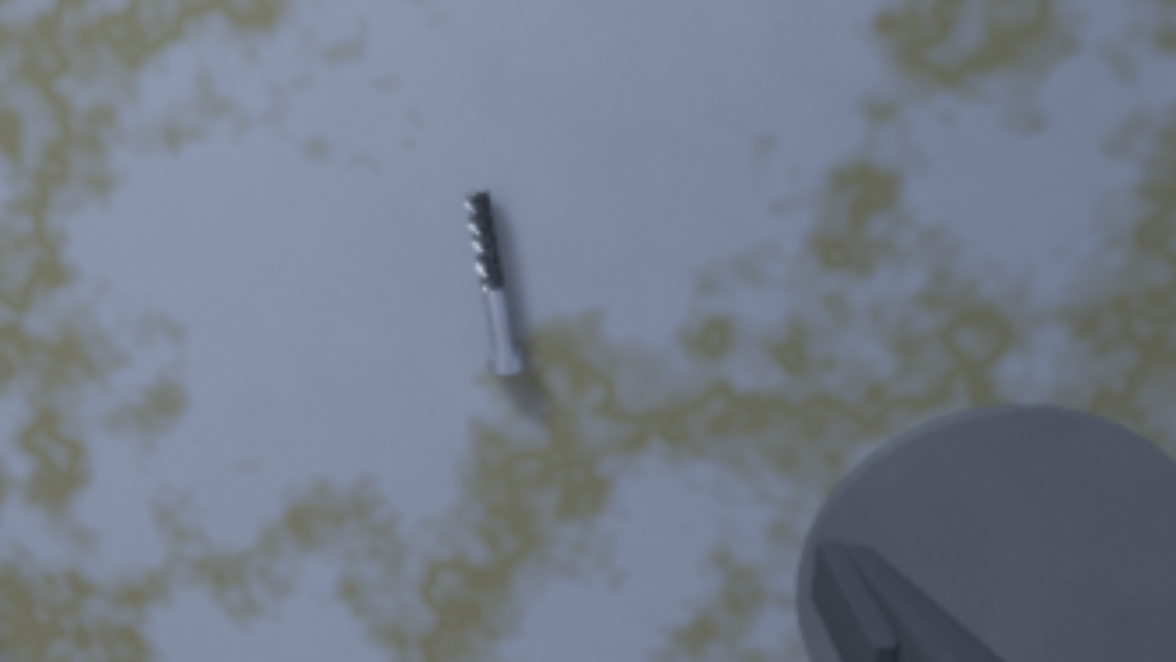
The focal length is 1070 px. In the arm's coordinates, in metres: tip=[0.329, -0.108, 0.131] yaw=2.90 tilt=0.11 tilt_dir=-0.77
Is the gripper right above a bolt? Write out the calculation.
Bolt: at (491, 288)
Spot straight below the gripper: (479, 248)
Offset right in the image ≈ 0.004 m
Offset up in the image ≈ -0.006 m
Image right, in the arm's axes = (cos(yaw), sin(yaw)) = (cos(2.90), sin(2.90)) = (-0.971, 0.239)
Image up, in the arm's axes = (-sin(yaw), cos(yaw)) = (-0.239, -0.971)
Move = offset right · image right + offset up · image up = 0.004 · (-0.971, 0.239) + (-0.006) · (-0.239, -0.971) = (-0.002, 0.007) m
Target = tip + move = (0.329, -0.108) + (-0.002, 0.007) = (0.327, -0.101) m
Distance to move = √((-0.002)² + 0.007²) = 0.007 m
Lined up (within 0.02 m)? 0.007 < 0.02, so yes
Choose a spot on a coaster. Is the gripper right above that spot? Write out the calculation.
Coaster: at (1044, 562)
Spot straight below the gripper: (479, 248)
Offset right in the image ≈ 0.117 m
Offset up in the image ≈ -0.062 m
Image right, in the arm's axes = (cos(yaw), sin(yaw)) = (cos(2.90), sin(2.90)) = (-0.971, 0.239)
Image up, in the arm's axes = (-sin(yaw), cos(yaw)) = (-0.239, -0.971)
Move = offset right · image right + offset up · image up = 0.117 · (-0.971, 0.239) + (-0.062) · (-0.239, -0.971) = (-0.099, 0.088) m
Target = tip + move = (0.329, -0.108) + (-0.099, 0.088) = (0.230, -0.020) m
Distance to move = √((-0.099)² + 0.088²) = 0.132 m
Lined up (within 0.02 m)? 0.132 ≥ 0.02, so no
